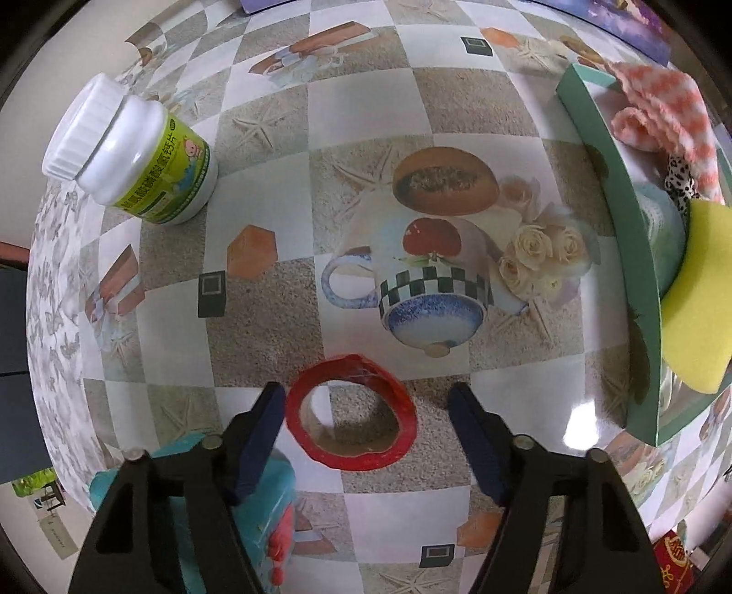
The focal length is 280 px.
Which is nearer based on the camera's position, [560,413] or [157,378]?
[560,413]

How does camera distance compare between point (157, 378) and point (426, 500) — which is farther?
point (157, 378)

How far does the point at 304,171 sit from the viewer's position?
131 mm

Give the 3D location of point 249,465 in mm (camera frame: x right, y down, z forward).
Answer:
(-36, 47, 72)

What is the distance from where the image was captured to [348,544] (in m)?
0.12

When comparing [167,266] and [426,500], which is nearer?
[426,500]

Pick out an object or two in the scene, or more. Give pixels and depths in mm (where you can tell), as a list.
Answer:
- teal box [266,517]: 86 mm
- white pill bottle [137,160]
- red tape roll [352,411]: 126 mm
- tray [609,192]

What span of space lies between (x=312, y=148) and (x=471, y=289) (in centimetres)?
10.9

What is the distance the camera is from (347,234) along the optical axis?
12.7 centimetres

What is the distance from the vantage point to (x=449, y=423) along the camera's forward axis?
0.395ft

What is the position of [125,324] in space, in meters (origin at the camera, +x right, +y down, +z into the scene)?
(-0.171, 0.008, 0.146)

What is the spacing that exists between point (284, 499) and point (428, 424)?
0.256 feet

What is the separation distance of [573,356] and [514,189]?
0.09m

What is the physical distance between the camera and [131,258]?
14.7cm

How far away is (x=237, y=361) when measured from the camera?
134mm

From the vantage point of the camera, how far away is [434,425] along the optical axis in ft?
0.40

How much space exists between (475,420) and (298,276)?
0.323 feet

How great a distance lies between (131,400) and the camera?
146 mm
